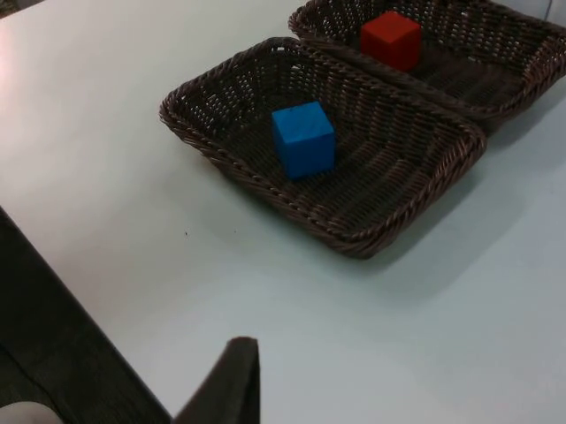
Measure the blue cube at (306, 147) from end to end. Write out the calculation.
Actual size ≈ 6.9 cm
Edge pixels: (296, 106), (313, 174)
Size in the image = √((313 - 296)² + (174 - 106)²) = 70 px
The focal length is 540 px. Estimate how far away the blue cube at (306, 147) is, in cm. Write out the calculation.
Depth = focal length × actual size / size in the image = 540 × 6.9 / 70 = 53.2 cm
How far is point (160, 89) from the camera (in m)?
0.684
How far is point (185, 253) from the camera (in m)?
0.505
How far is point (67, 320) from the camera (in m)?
1.311
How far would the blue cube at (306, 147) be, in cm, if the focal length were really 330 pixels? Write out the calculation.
Depth = focal length × actual size / size in the image = 330 × 6.9 / 70 = 32.5 cm
